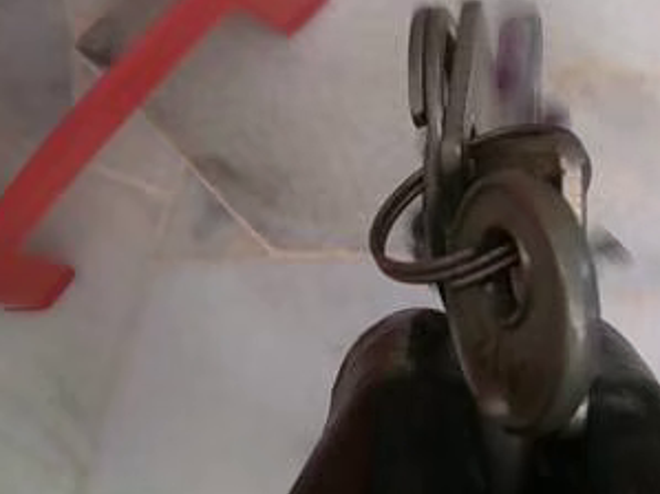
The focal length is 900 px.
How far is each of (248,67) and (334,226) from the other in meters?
0.130

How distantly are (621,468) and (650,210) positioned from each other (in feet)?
1.971

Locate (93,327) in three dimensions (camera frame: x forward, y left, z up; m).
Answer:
(0.684, 0.174, -0.061)

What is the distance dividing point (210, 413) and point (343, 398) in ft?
2.031

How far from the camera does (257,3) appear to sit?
0.584m

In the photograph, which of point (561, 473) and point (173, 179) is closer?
point (561, 473)

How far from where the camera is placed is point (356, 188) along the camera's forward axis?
0.653 meters

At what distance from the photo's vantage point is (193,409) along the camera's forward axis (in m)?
0.675

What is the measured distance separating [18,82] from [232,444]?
312 mm

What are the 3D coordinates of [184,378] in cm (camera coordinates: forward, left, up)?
(67.6, 10.7, -9.8)

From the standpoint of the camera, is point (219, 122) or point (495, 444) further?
point (219, 122)

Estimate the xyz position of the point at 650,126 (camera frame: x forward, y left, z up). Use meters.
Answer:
(0.622, -0.228, 0.086)

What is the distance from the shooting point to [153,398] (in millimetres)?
679

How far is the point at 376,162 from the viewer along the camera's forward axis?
65.0 centimetres

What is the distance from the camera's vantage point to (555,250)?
0.065 meters

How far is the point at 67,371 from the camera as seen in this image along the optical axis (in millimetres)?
688

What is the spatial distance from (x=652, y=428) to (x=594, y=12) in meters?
0.613

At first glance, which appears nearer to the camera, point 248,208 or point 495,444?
point 495,444

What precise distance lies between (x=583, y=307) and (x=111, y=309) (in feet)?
2.113

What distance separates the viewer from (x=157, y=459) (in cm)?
68.0

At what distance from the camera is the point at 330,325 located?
25.90 inches
